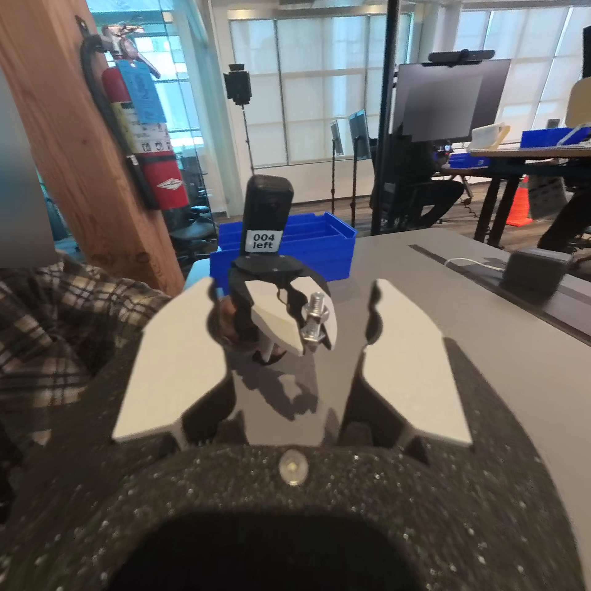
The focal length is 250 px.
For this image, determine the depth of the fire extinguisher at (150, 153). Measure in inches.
That's 24.0 in.

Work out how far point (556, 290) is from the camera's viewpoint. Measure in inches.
Somewhere near 16.8 in.

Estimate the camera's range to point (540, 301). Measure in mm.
It's roughly 412 mm from the lens.

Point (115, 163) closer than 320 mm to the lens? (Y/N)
N

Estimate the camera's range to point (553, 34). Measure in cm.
That's 449.8 cm.

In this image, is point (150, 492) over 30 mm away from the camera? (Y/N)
Y

